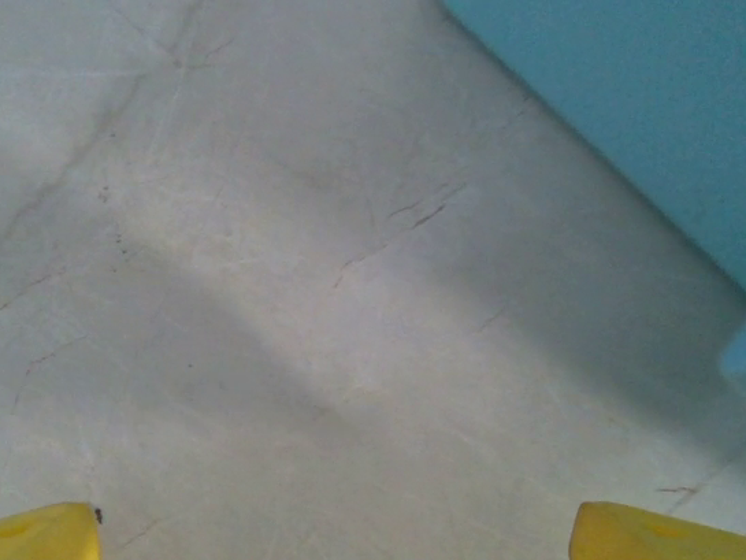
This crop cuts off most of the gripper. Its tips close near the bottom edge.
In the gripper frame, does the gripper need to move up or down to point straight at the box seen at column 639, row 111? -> Up.
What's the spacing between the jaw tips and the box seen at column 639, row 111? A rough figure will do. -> 0.10m.
